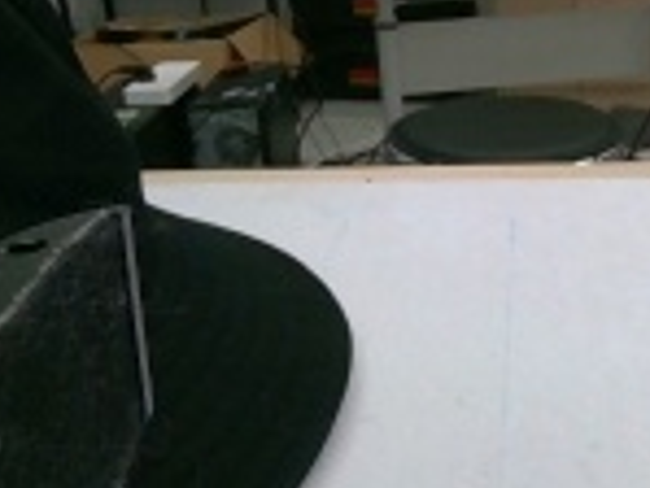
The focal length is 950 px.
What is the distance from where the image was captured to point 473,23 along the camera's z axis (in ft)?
6.298

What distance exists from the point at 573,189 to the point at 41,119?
0.240 meters

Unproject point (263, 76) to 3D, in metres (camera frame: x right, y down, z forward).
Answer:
(-0.122, -0.354, 2.016)

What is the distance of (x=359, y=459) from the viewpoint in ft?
0.832

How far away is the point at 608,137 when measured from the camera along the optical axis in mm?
1188

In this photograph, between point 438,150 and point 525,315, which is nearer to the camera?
point 525,315

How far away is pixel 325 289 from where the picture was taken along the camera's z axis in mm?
334

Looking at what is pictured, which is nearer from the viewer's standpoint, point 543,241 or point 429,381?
point 429,381

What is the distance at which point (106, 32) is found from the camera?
2.970 metres

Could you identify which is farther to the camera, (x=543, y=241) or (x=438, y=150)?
(x=438, y=150)

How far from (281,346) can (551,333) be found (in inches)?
3.44

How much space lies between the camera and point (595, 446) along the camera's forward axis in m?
0.245

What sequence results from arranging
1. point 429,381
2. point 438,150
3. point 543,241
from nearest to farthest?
point 429,381 → point 543,241 → point 438,150

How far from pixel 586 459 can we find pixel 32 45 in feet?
0.603

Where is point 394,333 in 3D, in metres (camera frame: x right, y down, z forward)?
(0.024, 0.029, 0.312)

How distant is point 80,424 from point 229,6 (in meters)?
3.323

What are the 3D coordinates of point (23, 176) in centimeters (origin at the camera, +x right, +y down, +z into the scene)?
(-7.6, -1.8, 25.4)

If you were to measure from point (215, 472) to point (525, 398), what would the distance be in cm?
9.1

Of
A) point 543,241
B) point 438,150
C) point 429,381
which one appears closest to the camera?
point 429,381

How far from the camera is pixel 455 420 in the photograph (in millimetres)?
264

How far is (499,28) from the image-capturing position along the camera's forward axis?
1.923 meters

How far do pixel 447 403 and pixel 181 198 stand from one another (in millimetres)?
219

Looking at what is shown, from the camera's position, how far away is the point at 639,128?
2.052 m
